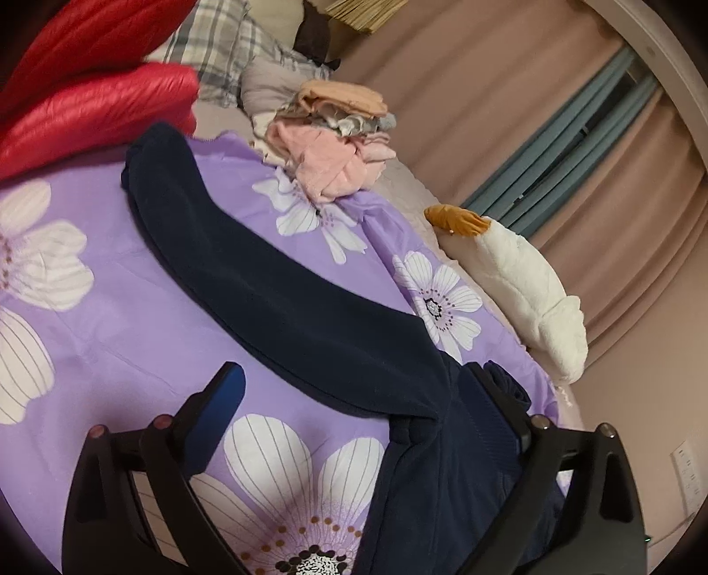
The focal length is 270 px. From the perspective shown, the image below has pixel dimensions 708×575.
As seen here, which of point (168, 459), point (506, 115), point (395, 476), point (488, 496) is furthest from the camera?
point (506, 115)

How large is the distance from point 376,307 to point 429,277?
0.768ft

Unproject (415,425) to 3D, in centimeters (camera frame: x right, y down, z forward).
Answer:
(5.7, 12.3, 22.7)

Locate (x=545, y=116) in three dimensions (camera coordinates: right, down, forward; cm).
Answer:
(88.8, -82.0, 83.0)

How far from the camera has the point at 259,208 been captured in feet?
1.070

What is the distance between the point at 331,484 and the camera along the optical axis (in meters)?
0.161

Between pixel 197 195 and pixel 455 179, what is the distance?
1174 mm

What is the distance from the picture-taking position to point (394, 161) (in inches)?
40.97

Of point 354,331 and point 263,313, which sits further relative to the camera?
point 354,331

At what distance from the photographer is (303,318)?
0.239 metres

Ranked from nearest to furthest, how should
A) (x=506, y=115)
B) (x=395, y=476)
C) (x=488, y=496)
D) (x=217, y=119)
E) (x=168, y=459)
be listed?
(x=168, y=459), (x=395, y=476), (x=488, y=496), (x=217, y=119), (x=506, y=115)

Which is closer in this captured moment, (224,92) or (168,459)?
(168,459)

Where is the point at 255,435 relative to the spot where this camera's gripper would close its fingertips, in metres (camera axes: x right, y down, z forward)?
(-0.065, 0.060, 0.024)

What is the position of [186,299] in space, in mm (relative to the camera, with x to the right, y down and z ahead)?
(-129, 6, 182)

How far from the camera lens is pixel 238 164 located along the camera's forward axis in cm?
36.5

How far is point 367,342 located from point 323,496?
157mm

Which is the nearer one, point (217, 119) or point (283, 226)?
point (283, 226)

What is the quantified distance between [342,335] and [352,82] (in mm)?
1366

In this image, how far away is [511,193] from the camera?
103.1cm

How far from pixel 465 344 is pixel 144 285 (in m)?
0.491

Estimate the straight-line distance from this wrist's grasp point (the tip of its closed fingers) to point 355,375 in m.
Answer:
0.101

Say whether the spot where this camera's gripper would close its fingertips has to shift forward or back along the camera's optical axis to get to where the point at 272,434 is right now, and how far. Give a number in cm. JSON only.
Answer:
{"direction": "forward", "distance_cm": 3.2}

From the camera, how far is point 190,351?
0.527ft

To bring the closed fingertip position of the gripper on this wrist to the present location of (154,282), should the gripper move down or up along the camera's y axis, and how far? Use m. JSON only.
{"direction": "up", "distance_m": 0.042}

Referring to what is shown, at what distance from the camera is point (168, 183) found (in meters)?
0.186

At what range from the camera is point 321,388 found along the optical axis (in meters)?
0.206

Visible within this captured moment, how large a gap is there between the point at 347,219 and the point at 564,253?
3.711ft
